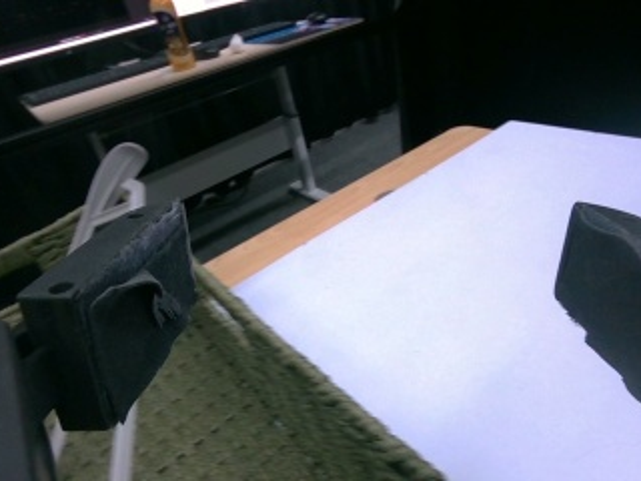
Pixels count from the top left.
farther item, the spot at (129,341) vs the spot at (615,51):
spot at (615,51)
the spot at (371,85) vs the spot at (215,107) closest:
spot at (215,107)
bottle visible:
1
